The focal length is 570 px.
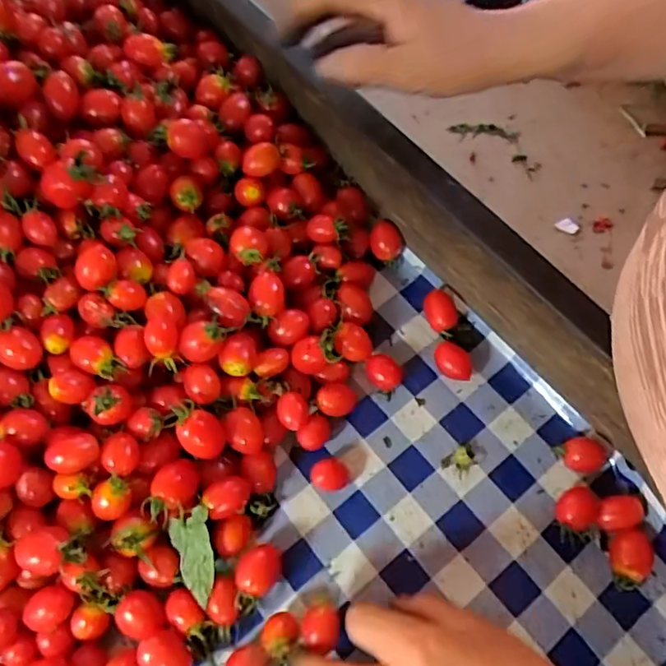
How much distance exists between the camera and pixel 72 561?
13.45 inches

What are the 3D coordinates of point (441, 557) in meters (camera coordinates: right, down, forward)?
(0.071, 0.146, 0.371)

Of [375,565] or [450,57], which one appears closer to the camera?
[450,57]

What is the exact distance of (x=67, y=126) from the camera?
41.8 cm

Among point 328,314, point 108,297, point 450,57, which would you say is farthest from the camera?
point 328,314

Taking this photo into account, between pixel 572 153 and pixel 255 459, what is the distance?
1541 mm

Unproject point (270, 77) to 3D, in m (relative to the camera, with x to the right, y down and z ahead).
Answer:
(-0.053, -0.216, 0.481)

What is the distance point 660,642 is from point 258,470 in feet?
0.89

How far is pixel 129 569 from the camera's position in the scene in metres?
0.36

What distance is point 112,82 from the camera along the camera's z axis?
1.404 feet

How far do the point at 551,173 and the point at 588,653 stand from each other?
152.9 cm

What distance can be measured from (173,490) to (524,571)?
0.23m

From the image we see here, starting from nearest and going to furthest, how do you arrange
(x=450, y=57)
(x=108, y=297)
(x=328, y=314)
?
(x=450, y=57)
(x=108, y=297)
(x=328, y=314)

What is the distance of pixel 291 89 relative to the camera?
459 millimetres

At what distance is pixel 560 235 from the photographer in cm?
158.5

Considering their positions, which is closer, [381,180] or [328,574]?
[328,574]

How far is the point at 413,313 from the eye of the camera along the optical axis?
0.45m

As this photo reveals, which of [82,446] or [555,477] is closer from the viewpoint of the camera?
[82,446]

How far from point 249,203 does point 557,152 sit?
1436 mm

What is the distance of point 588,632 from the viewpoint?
35.1cm

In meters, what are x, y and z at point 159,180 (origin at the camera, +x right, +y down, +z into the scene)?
(-0.127, -0.112, 0.418)

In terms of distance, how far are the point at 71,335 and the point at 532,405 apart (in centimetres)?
32.2

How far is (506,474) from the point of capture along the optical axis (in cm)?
39.2
